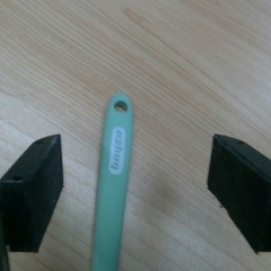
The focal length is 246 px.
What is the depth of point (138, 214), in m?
0.119
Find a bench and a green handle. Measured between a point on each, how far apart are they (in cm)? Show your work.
Bench: pixel (228, 68), depth ~ 16.2 cm
Green handle: pixel (114, 186), depth ~ 11.6 cm
Difference in the image plane ~ 10.2 cm
Depth difference = 16.2 - 11.6 = 4.6 cm
Distance = sqrt(difference in the image plane**2 + depth difference**2) = sqrt(10.2**2 + 4.6**2) = 11.2 cm
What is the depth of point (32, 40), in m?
0.142
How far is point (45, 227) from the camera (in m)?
0.076
